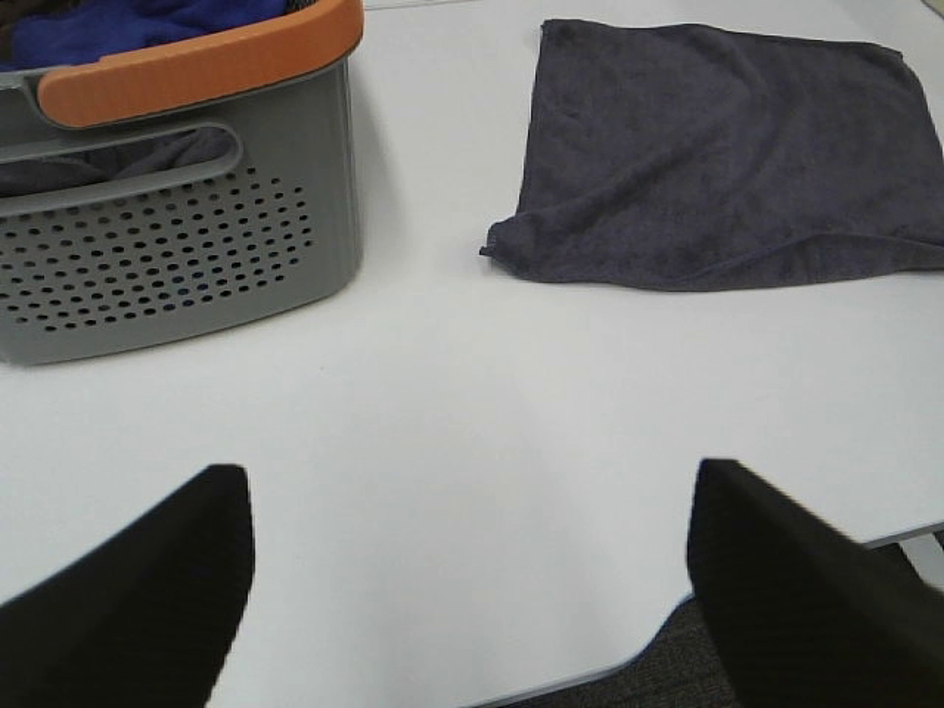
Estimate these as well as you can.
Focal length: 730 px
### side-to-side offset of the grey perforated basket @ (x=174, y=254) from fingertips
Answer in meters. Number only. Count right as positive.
-0.150

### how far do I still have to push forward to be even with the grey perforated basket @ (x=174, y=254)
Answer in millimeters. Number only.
270

